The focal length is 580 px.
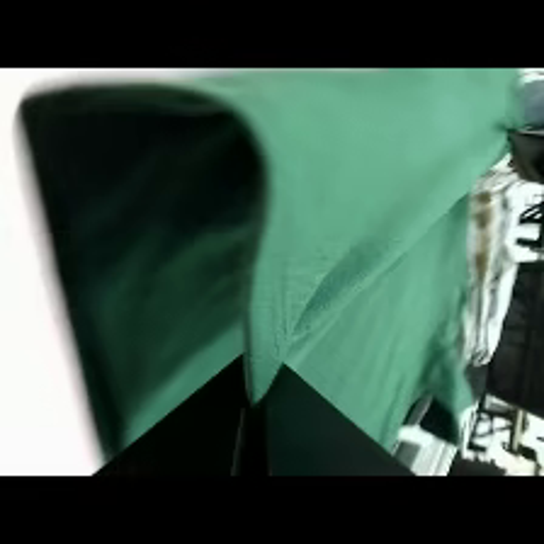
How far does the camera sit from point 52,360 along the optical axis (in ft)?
0.53

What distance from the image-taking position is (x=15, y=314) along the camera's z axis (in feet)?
0.49

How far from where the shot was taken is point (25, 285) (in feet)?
0.50

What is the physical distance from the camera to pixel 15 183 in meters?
0.14

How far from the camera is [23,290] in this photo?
0.15 meters

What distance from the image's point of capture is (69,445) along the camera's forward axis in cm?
17.2
